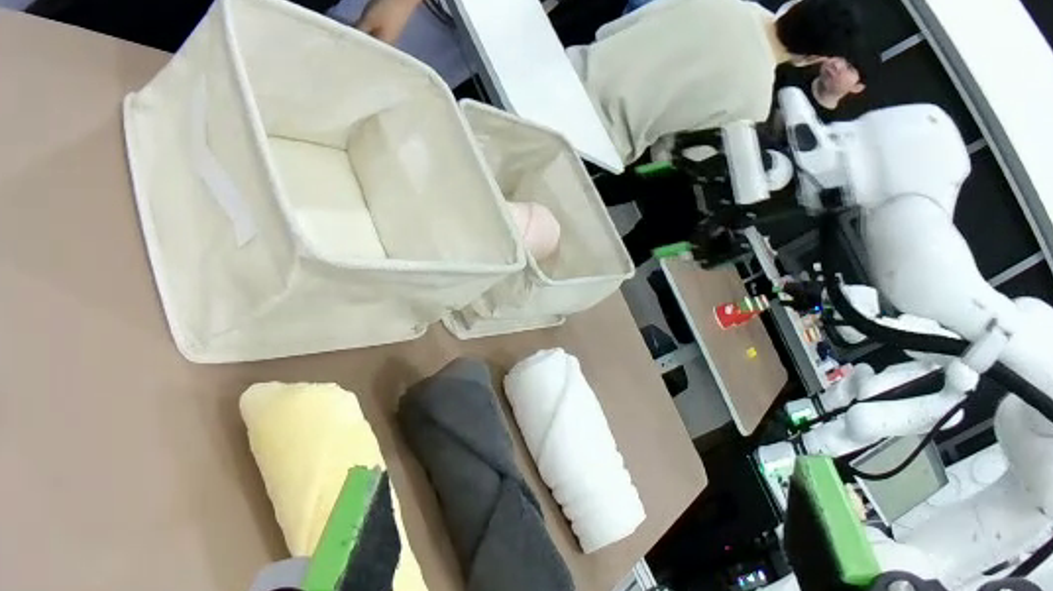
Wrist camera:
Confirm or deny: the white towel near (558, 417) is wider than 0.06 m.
Yes.
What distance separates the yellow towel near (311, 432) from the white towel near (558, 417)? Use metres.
0.326
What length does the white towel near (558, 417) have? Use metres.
0.210
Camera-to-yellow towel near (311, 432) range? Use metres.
0.401
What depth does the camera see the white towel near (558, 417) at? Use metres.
0.693
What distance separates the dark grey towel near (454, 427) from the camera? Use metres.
0.531
